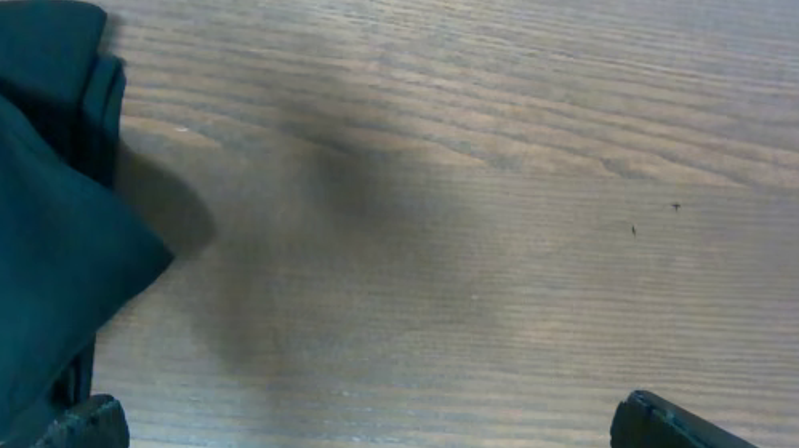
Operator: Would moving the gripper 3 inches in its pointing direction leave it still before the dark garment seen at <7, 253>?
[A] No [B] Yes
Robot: [B]
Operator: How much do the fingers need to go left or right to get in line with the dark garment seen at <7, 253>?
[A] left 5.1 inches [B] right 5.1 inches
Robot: [A]
